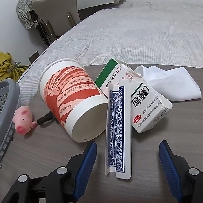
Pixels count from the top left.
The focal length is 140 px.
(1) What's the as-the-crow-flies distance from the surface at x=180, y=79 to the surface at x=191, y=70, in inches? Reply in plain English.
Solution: The direct distance between the surface at x=180, y=79 and the surface at x=191, y=70 works out to 2.5 in.
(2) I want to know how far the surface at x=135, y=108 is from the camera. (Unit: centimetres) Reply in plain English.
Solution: Along the camera's viewing axis, the surface at x=135, y=108 is 12.5 cm out.
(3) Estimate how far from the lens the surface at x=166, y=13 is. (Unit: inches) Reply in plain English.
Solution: The range from the camera to the surface at x=166, y=13 is 30.3 in.
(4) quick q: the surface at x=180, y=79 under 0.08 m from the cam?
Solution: no
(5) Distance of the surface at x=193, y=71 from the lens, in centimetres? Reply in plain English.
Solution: The z-distance from the camera to the surface at x=193, y=71 is 18.3 cm.
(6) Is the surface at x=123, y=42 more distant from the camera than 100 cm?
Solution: no
